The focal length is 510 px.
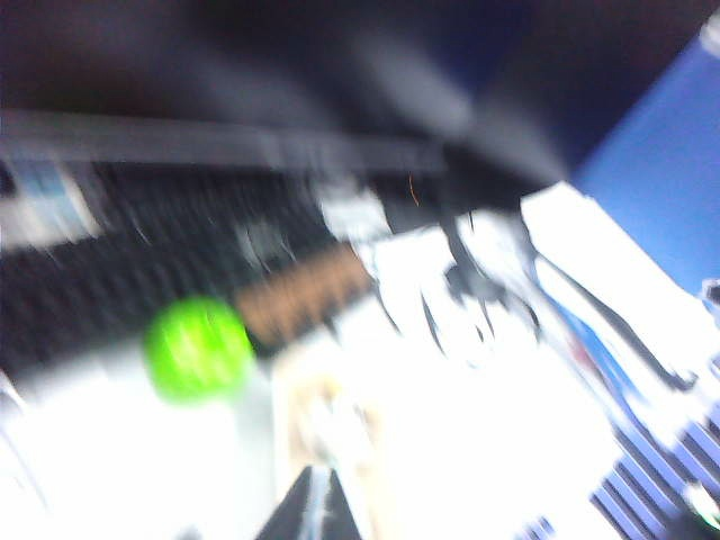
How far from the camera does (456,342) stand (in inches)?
27.01

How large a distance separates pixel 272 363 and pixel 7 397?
21.3 centimetres

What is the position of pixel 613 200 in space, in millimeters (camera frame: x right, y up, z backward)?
(444, 128, -933)

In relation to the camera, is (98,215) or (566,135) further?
(566,135)

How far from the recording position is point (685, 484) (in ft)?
2.337

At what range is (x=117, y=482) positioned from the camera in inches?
14.76

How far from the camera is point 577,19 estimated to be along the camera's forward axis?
655 millimetres

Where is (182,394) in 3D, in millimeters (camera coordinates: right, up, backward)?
(-147, -97, -405)

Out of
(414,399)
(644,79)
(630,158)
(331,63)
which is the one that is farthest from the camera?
(630,158)

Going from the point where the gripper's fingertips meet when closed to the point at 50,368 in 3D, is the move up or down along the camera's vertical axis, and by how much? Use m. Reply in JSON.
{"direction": "down", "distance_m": 0.033}

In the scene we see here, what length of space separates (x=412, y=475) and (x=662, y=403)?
408mm

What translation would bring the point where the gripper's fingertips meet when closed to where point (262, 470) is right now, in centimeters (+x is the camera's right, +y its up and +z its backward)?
(-8.1, -13.1, -33.9)

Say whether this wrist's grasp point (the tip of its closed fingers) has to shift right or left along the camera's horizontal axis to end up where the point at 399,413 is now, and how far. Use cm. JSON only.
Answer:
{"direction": "right", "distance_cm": 4.2}

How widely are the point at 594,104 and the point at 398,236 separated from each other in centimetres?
37.5

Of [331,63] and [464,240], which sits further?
[464,240]

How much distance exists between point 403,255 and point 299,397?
35.5 cm

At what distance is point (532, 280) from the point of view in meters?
0.802

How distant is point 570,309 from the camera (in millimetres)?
740

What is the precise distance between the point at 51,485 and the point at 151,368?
10.2 cm

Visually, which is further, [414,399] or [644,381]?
[644,381]

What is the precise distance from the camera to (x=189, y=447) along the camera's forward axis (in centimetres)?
41.8

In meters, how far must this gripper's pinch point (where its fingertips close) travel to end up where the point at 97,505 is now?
0.343

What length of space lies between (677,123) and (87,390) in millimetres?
906

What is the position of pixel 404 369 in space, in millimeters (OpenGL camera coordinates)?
(41, -117, -605)

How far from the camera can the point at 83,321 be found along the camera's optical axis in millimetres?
412

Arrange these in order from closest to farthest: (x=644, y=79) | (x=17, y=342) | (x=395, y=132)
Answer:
(x=17, y=342) < (x=395, y=132) < (x=644, y=79)

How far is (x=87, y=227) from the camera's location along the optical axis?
47.8cm
